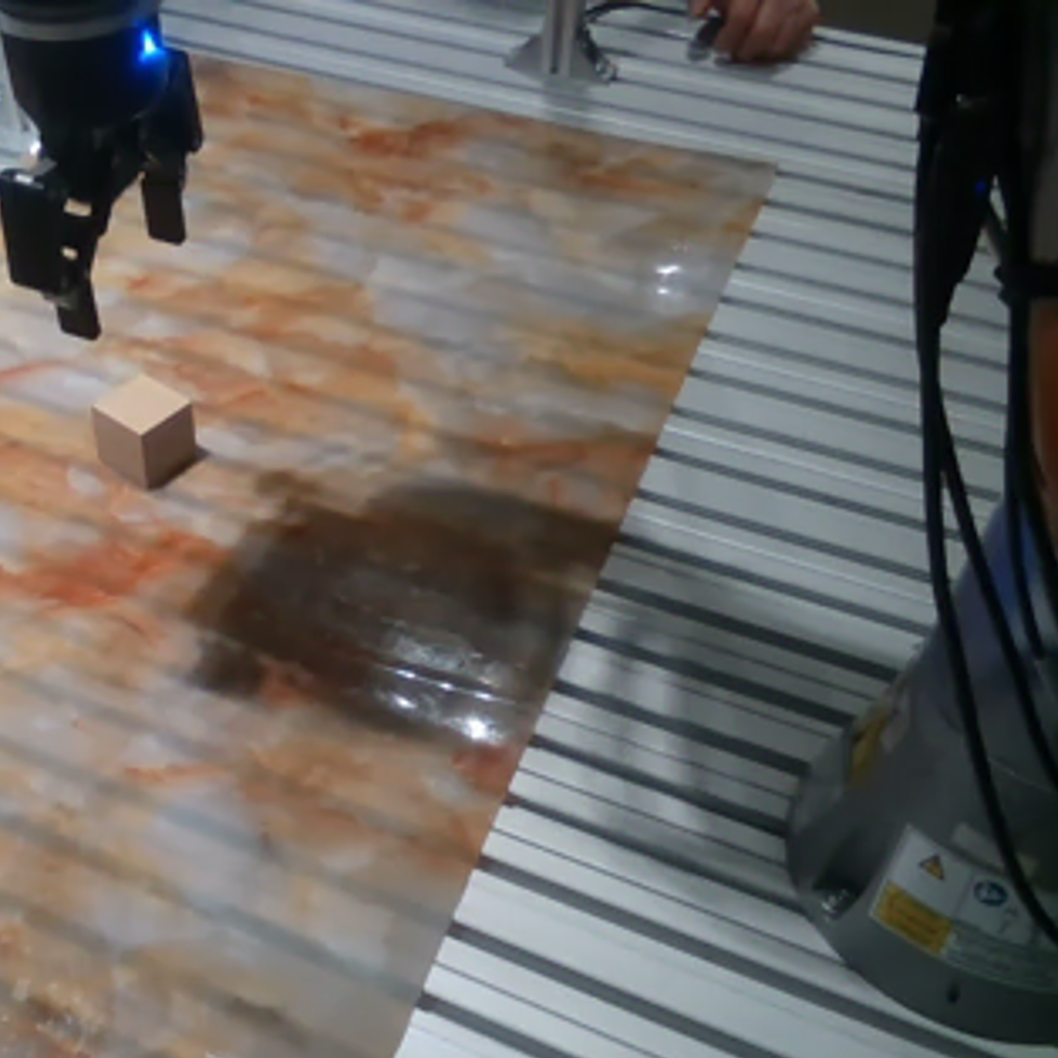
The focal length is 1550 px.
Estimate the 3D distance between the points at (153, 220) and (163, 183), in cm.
2.7
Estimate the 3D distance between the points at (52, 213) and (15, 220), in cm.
1.9
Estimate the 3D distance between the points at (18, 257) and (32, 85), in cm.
8.0
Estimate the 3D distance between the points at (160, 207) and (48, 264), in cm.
12.4
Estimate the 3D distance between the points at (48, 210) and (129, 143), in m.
0.073
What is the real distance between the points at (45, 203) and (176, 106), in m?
0.126
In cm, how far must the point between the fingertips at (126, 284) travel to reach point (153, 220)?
4.5
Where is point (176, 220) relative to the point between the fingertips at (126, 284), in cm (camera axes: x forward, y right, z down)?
1.1, 2.6, -3.7
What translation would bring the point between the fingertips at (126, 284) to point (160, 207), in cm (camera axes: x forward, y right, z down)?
1.0, 1.7, -4.4
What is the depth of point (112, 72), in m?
0.705
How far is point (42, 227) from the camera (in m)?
0.726
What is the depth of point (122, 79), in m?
0.710
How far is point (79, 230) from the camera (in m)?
0.758
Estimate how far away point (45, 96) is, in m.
0.713
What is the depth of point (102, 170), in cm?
75.0
